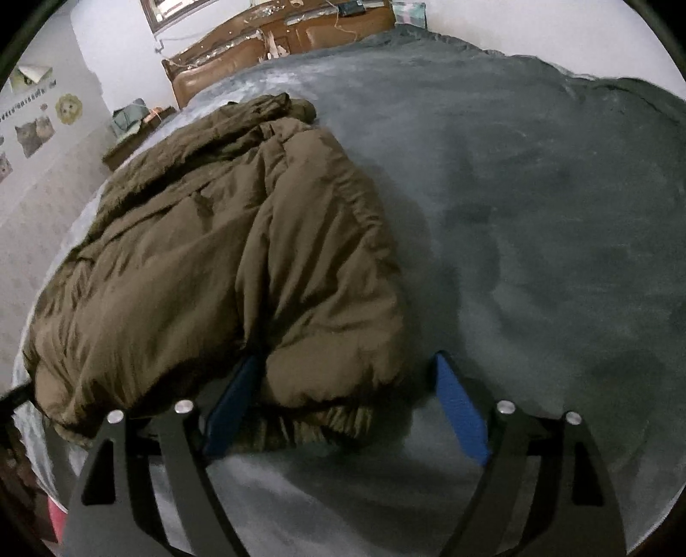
How much distance separates the camera from point (450,184)? around 197 mm
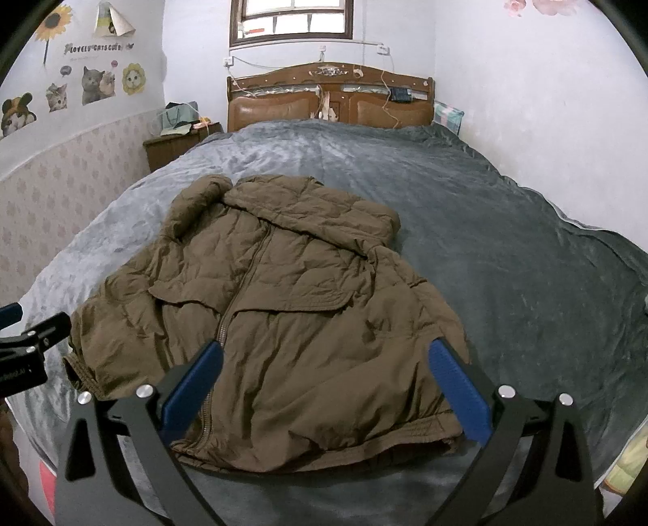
How much distance separates the camera from point (329,126)? around 1571 mm
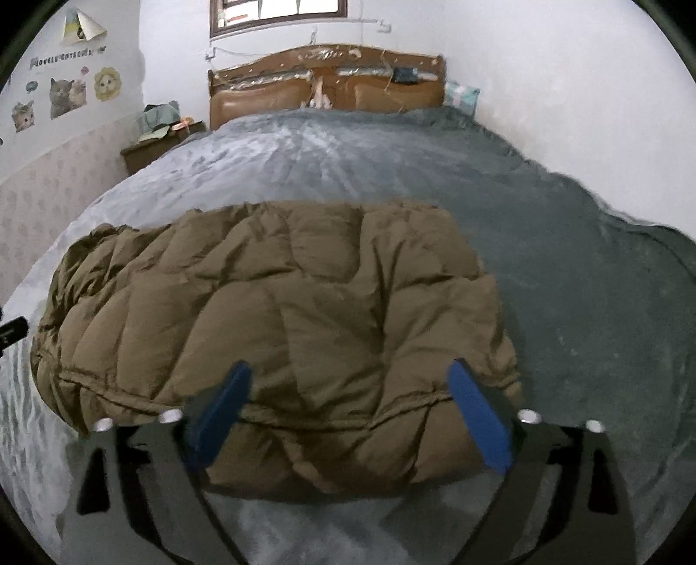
How much distance separates the camera from point (261,284)? around 169 mm
